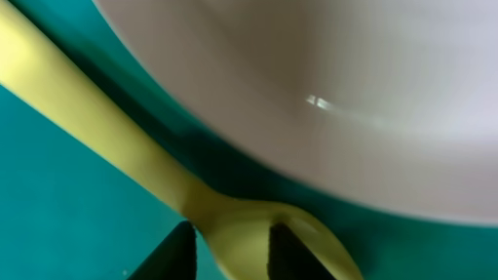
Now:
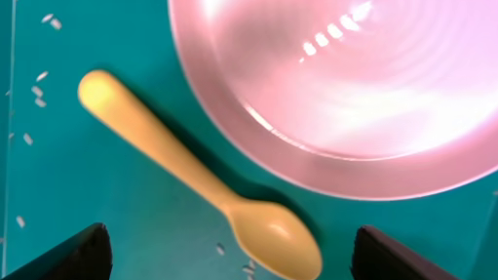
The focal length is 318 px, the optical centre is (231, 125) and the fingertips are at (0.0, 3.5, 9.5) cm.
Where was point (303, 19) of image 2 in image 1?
out of view
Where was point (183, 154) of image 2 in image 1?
[108, 115]
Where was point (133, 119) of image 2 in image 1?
[9, 47]
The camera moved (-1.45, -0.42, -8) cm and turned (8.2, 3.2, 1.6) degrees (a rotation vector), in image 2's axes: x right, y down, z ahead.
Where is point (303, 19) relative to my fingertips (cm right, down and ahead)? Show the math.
In image 1: out of view, so can't triangulate
Estimated depth ≈ 14.9 cm
Right of the camera = (x - centre x) · depth / focal length = (303 - 231) · 14.9 / 318 = 3.4 cm
Down from the camera = (y - centre y) · depth / focal length = (19 - 125) · 14.9 / 318 = -5.0 cm
Offset = (right, down, depth) - fingertips = (3.4, -5.0, 14.9) - (0.0, 3.5, 9.5) = (3.4, -8.5, 5.4) cm
Between the fingers? no
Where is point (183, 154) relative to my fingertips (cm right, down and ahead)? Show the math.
In image 1: (108, 115)
Lens distortion: small
With the camera's turn undone = (108, 115) rotated by (-8.2, -3.2, -1.6) degrees = (87, 165)
Disparity in x = 87 - 183 = -96 px
Pixels from centre = 87 - 231 = -144 px
Depth = (focal length · move right - pixels from centre · move ahead) / disparity = (318 · (-1.45) - (-144) · (-8)) / (-96) = (-461.1 - 1152) / (-96) = -1613.1 / (-96) = 16.8 cm
Right of the camera = (x - centre x) · depth / focal length = (183 - 231) · 16.8 / 318 = -2.5 cm
Down from the camera = (y - centre y) · depth / focal length = (154 - 125) · 16.8 / 318 = 1.5 cm
Offset = (right, down, depth) - fingertips = (-2.5, 1.5, 16.8) - (0.0, 3.5, 9.5) = (-2.5, -2.0, 7.3) cm
Between the fingers? no
